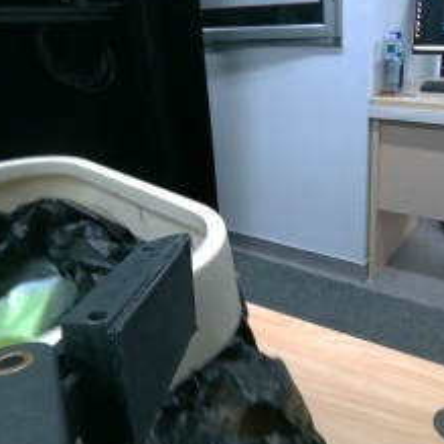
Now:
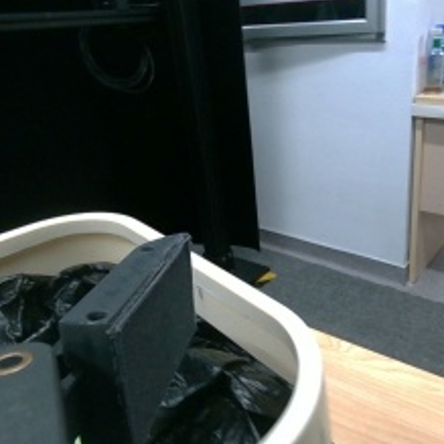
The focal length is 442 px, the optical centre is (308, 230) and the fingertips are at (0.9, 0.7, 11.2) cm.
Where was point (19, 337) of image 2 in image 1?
out of view
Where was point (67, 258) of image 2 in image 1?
[25, 197]
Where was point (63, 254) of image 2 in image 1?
[22, 193]
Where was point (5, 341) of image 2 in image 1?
out of view
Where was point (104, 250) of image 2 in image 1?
[60, 189]
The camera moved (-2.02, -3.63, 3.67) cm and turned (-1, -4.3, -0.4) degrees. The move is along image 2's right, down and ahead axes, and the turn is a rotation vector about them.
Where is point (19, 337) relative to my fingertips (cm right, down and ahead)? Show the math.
In image 1: out of view, so can't triangulate
Depth by eye ≈ 16.8 cm
Right of the camera = (x - centre x) * depth / focal length = (19 - 308) * 16.8 / 442 = -11.0 cm
Down from the camera = (y - centre y) * depth / focal length = (337 - 230) * 16.8 / 442 = 4.1 cm
From the fingertips = (right, down, depth) - fingertips = (-11.0, 4.1, 16.8) - (0.9, 0.7, 11.2) = (-11.9, 3.4, 5.6) cm
If I closed now, would that point be between the fingertips? no
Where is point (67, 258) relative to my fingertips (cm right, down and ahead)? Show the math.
In image 1: (25, 197)
Lens distortion: small
Corrected for the turn = (25, 197) rotated by (1, 4.3, 0.4) degrees = (70, 189)
Disparity in y = 189 - 258 = -69 px
Pixels from centre = 189 - 230 = -41 px
Depth = (focal length * move down - pixels from centre * move ahead) / disparity = (442 * (-3.63) - (-41) * 3.67) / (-69) = (-1604.46 - (-150.47)) / (-69) = -1453.99 / (-69) = 21.1 cm
Right of the camera = (x - centre x) * depth / focal length = (67 - 308) * 21.1 / 442 = -11.5 cm
Down from the camera = (y - centre y) * depth / focal length = (258 - 230) * 21.1 / 442 = 1.3 cm
From the fingertips = (right, down, depth) - fingertips = (-11.5, 1.3, 21.1) - (0.9, 0.7, 11.2) = (-12.4, 0.6, 9.9) cm
If I closed now, would that point be between the fingertips? no
